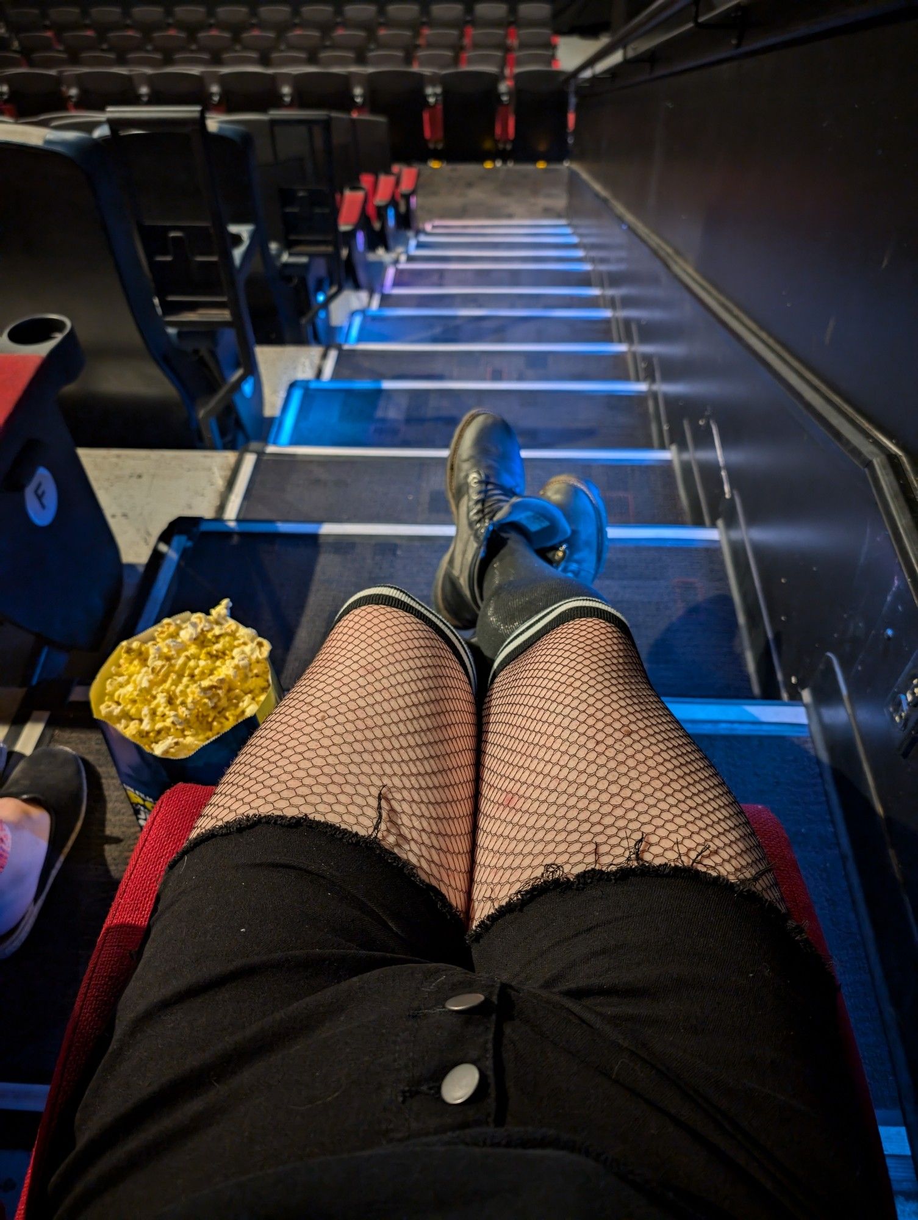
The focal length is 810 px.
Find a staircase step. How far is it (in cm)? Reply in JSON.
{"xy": [398, 555], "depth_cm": 130.6}
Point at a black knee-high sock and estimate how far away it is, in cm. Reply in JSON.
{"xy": [519, 592], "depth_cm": 91.5}
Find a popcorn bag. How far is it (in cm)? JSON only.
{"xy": [182, 701], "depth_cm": 86.1}
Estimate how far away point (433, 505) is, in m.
1.485
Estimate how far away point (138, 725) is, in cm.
84.3
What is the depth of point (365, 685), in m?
0.727
